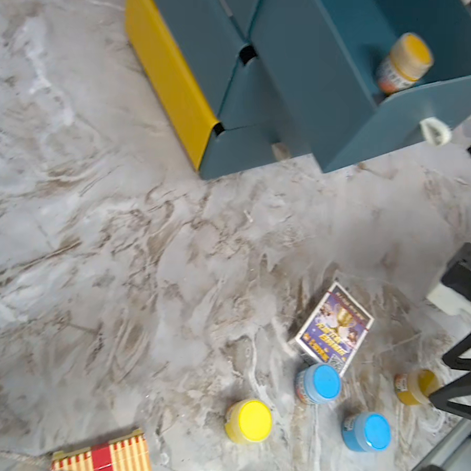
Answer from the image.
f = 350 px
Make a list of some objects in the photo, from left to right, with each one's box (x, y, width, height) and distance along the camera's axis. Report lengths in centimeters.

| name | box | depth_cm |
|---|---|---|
| yellow-lidded jar | [225, 399, 47, 45] | 28.9 |
| blue-lidded jar | [295, 363, 46, 41] | 32.8 |
| blue-lidded jar | [342, 412, 50, 40] | 32.9 |
| yellow-lidded jar | [375, 33, 58, 62] | 28.5 |
| yellow-lidded jar | [394, 370, 47, 36] | 37.9 |

